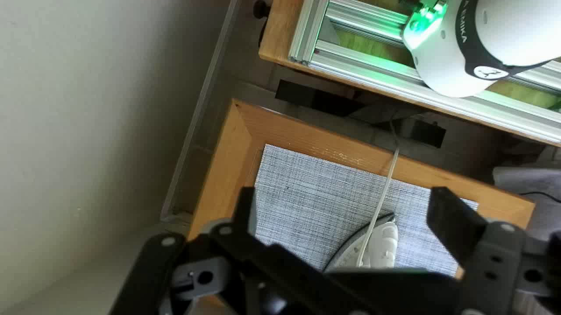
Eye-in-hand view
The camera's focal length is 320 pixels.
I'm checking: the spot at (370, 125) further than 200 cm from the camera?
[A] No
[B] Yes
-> [A] No
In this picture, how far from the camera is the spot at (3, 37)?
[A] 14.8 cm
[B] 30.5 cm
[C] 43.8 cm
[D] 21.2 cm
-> [C] 43.8 cm
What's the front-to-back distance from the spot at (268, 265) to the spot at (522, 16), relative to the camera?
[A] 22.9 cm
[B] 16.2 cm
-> [A] 22.9 cm
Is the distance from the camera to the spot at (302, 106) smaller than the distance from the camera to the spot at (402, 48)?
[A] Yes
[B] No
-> [B] No
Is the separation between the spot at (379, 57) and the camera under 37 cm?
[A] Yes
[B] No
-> [B] No
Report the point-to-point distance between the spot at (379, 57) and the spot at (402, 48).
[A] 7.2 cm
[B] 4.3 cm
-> [B] 4.3 cm
